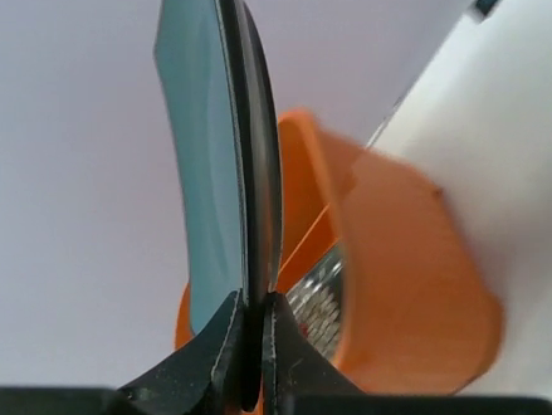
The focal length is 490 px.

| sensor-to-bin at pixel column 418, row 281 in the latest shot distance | 14 inches |
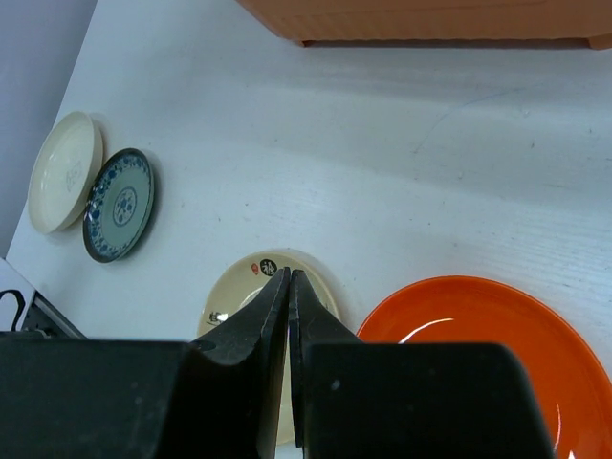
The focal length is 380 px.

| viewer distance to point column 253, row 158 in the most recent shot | 15 inches |
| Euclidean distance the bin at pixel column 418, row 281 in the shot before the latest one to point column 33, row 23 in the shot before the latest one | 18 inches |
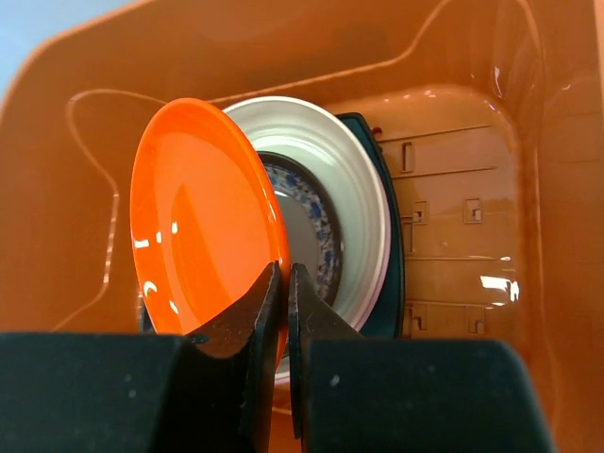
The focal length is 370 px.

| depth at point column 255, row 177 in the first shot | 5 inches |
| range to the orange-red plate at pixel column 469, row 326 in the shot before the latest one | 9 inches |
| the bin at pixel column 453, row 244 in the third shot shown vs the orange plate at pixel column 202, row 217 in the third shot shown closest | The orange plate |
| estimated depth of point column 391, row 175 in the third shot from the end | 18 inches |
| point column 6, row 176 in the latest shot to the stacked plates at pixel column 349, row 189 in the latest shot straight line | 10 inches |
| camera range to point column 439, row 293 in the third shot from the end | 15 inches |
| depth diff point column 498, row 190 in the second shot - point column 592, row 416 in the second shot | 2 inches |
